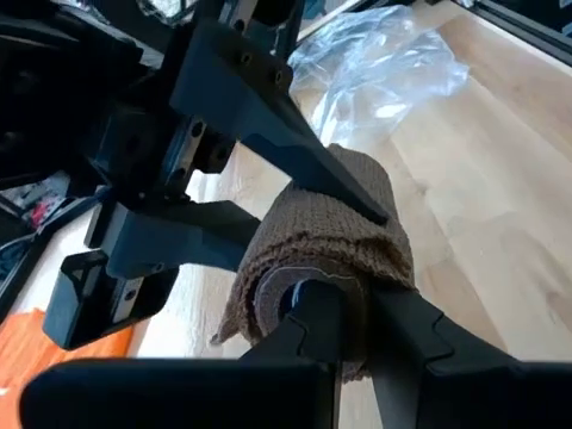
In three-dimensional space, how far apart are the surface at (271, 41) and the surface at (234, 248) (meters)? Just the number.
0.091
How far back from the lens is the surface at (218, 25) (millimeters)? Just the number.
126
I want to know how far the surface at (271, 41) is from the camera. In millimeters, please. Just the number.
169
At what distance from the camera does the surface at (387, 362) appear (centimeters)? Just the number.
7.6
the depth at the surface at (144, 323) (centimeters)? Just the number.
37.3
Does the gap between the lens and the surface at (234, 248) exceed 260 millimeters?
No
